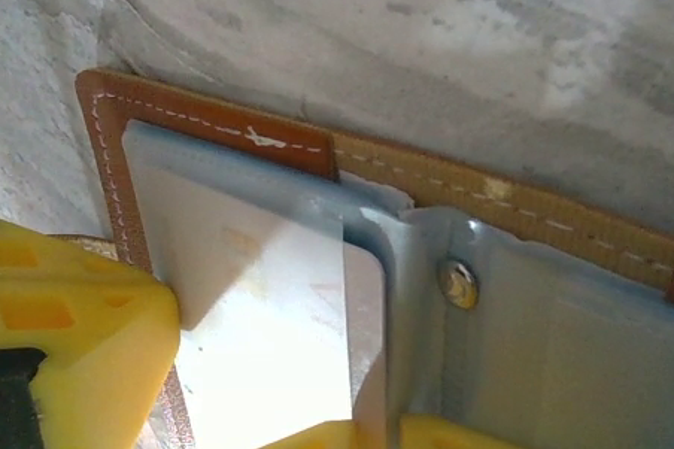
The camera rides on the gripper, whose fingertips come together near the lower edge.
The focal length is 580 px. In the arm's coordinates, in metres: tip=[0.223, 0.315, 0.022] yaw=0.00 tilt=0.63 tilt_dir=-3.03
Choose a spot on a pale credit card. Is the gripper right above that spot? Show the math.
Pale credit card: pixel (370, 312)
Going straight down, the gripper lands at: (378, 443)
Error right in the picture ≈ 0.001 m
Error up in the picture ≈ 0.028 m
Picture right, in the arm's axes = (cos(yaw), sin(yaw)) = (cos(0.00), sin(0.00)) = (1.000, 0.000)
Picture up, in the arm's axes = (-sin(yaw), cos(yaw)) = (0.000, 1.000)
Move = error right × picture right + error up × picture up = 0.001 × (1.000, 0.000) + 0.028 × (0.000, 1.000) = (0.001, 0.028) m
Goal = tip + move = (0.223, 0.315) + (0.001, 0.028) = (0.224, 0.343) m
Length of the move = √(0.001² + 0.028²) = 0.028 m
Lined up (within 0.02 m)? 0.028 ≥ 0.02, so no
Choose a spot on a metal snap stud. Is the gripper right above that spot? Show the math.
Metal snap stud: pixel (457, 284)
Going straight down, the gripper lands at: (378, 443)
Error right in the picture ≈ 0.011 m
Error up in the picture ≈ 0.034 m
Picture right, in the arm's axes = (cos(yaw), sin(yaw)) = (cos(0.00), sin(0.00)) = (1.000, 0.000)
Picture up, in the arm's axes = (-sin(yaw), cos(yaw)) = (0.000, 1.000)
Move = error right × picture right + error up × picture up = 0.011 × (1.000, 0.000) + 0.034 × (0.000, 1.000) = (0.011, 0.034) m
Goal = tip + move = (0.223, 0.315) + (0.011, 0.034) = (0.234, 0.349) m
Length of the move = √(0.011² + 0.034²) = 0.036 m
Lined up (within 0.02 m)? 0.036 ≥ 0.02, so no
